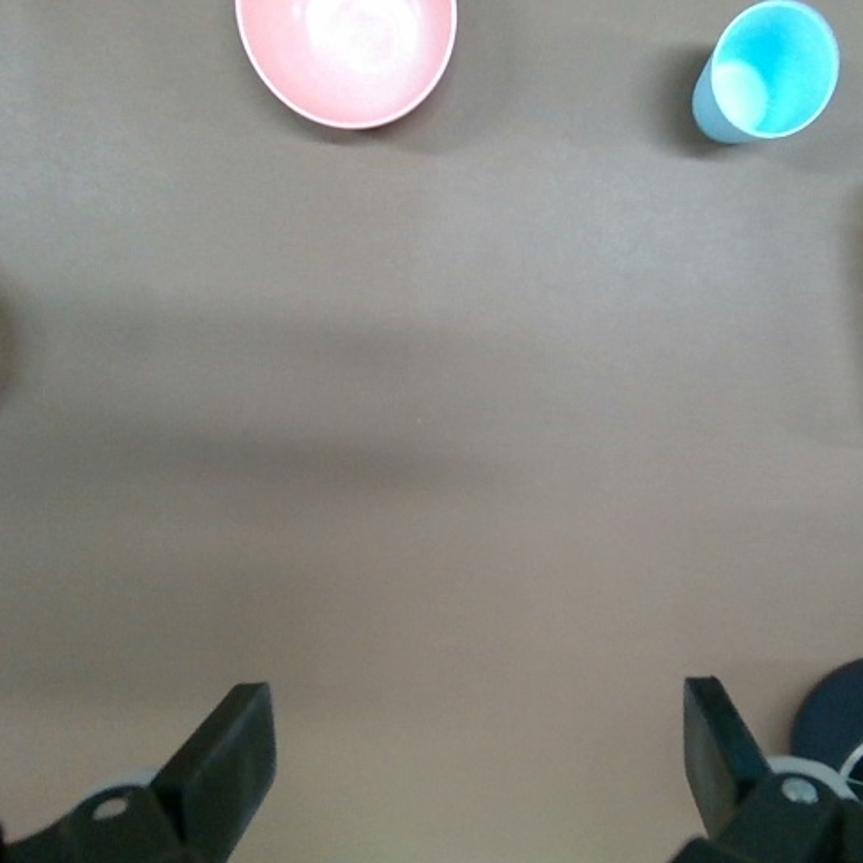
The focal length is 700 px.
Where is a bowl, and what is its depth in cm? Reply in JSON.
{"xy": [353, 63], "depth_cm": 47.0}
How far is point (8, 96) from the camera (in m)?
0.468
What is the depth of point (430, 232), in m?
0.505
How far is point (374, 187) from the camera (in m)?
0.497
